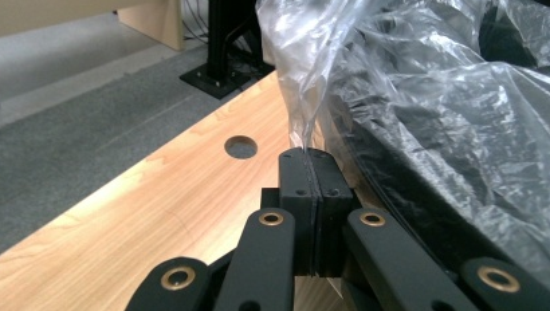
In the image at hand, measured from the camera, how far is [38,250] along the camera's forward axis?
296 mm

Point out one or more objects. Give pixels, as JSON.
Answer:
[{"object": "clear bag", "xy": [305, 126]}]

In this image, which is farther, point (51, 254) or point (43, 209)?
point (43, 209)

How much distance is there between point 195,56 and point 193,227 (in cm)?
174.2

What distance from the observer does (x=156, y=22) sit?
1.89m

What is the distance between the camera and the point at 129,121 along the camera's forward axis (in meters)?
1.38

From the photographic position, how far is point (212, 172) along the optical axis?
399 mm

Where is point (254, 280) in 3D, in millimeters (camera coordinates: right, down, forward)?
(-4, 22, 52)

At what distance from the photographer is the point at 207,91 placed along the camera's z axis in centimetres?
160.7

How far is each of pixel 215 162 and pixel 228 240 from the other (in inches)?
4.75

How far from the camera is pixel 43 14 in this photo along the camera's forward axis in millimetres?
1221

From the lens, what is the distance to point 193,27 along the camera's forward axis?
2.00m

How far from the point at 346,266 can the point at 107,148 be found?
139.1cm

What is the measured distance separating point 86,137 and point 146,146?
266 mm

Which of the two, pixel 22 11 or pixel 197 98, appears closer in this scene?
pixel 22 11

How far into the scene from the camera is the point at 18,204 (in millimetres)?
1020

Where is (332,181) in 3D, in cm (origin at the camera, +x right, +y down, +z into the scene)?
(1.7, 0.8, 8.5)

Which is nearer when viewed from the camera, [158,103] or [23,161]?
[23,161]
